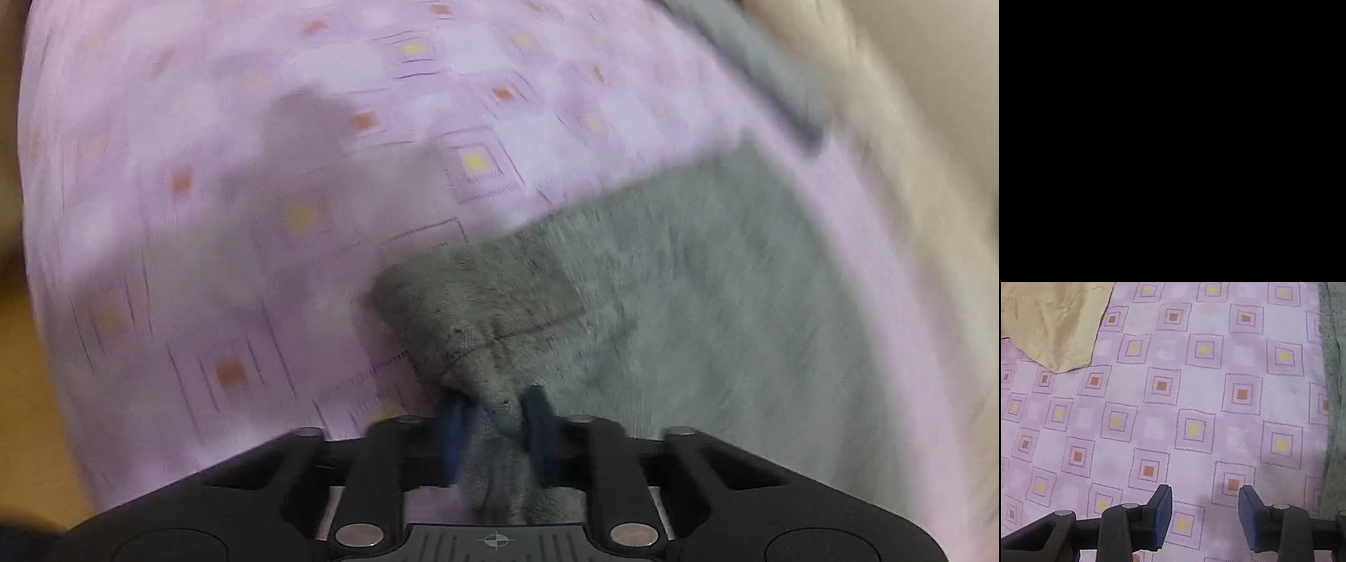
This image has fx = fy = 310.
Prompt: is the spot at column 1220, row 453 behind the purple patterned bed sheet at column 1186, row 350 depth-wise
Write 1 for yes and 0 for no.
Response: 0

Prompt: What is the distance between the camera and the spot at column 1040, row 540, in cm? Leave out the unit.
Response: 8.7

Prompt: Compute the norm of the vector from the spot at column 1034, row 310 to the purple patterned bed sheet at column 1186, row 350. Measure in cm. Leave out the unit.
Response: 21.5

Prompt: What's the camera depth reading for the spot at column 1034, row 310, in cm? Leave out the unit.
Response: 36.4

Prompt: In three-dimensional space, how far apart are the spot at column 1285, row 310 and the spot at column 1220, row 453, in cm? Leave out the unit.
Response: 17.0

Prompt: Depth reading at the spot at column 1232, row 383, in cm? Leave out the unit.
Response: 29.9

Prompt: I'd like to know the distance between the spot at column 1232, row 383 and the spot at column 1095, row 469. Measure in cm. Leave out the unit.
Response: 16.2

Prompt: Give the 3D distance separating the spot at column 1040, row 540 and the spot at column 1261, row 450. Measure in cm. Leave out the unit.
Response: 22.0

